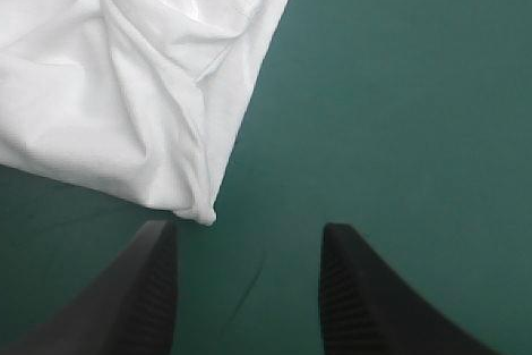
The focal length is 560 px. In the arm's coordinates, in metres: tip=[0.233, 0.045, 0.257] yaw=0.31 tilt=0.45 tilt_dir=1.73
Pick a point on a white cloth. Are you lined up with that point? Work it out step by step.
White cloth: pixel (79, 17)
Where the gripper would land: (219, 201)
Offset right in the picture ≈ -0.075 m
Offset up in the picture ≈ 0.094 m
Picture right, in the arm's axes = (cos(yaw), sin(yaw)) = (cos(0.31), sin(0.31)) = (0.952, 0.305)
Picture up, in the arm's axes = (-sin(yaw), cos(yaw)) = (-0.305, 0.952)
Move = offset right × picture right + offset up × picture up = -0.075 × (0.952, 0.305) + 0.094 × (-0.305, 0.952) = (-0.100, 0.067) m
New position = tip + move = (0.233, 0.045) + (-0.100, 0.067) = (0.133, 0.112) m
Length of the move = √((-0.100)² + 0.067²) = 0.120 m
Lined up (within 0.02 m)? 0.120 ≥ 0.02, so no
